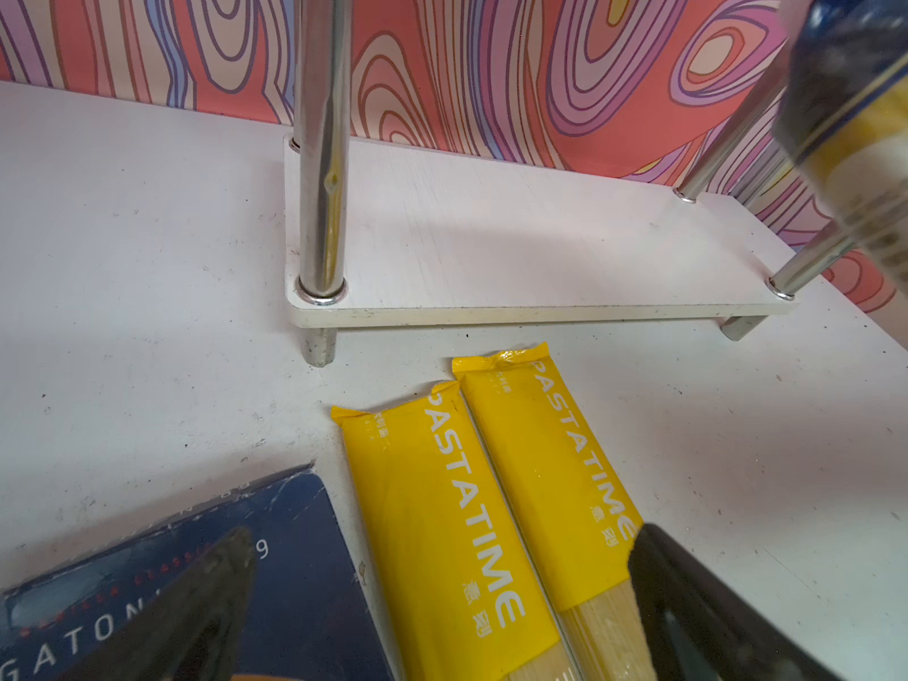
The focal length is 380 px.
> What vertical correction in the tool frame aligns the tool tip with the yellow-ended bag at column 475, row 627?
10.9 cm down.
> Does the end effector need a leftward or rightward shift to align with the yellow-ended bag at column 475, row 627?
Right.
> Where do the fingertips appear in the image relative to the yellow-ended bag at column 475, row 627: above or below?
Above.
